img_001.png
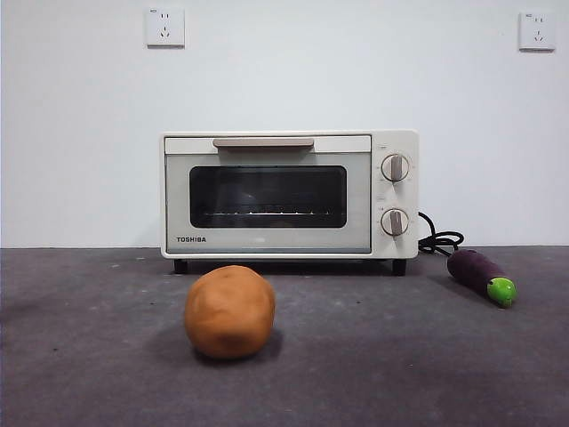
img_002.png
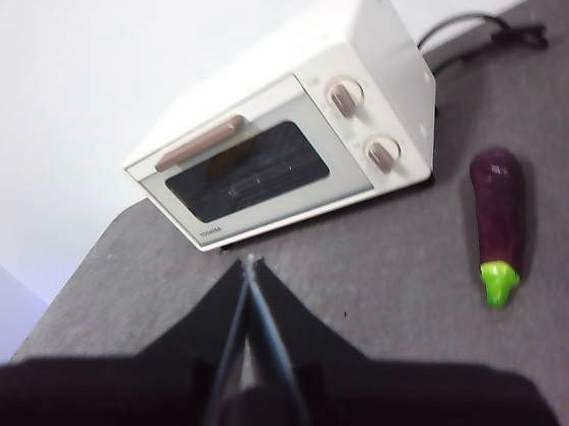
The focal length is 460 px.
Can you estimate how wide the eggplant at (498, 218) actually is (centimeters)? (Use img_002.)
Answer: Probably around 4.0 centimetres.
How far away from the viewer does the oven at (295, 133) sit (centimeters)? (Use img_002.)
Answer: Estimated at 49.7 centimetres.
